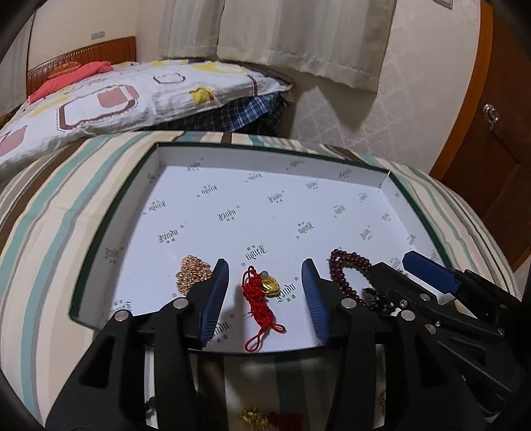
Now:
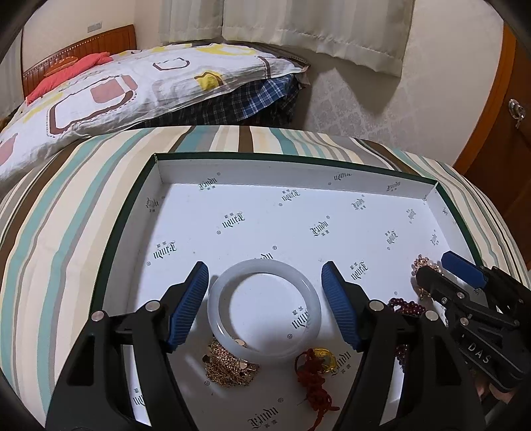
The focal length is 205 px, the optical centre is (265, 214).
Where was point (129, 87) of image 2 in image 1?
[131, 96]
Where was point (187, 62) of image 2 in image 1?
[183, 77]
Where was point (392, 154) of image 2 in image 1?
[357, 157]
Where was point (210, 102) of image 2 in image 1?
[202, 116]
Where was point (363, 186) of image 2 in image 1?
[317, 172]
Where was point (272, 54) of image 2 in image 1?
[260, 73]
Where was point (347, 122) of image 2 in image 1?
[327, 137]
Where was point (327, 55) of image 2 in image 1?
[310, 75]
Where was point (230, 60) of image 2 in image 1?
[221, 78]
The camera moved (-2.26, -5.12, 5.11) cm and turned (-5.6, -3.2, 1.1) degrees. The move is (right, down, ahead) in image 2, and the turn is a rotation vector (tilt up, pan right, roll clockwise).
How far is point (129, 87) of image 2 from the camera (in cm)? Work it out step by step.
Match in image 1: (131, 96)
Lens distortion: too large to triangulate
Depth ~ 36.6 cm
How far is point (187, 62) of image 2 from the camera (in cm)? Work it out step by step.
Match in image 1: (183, 77)
Lens distortion: too large to triangulate
Depth ~ 48.4 cm
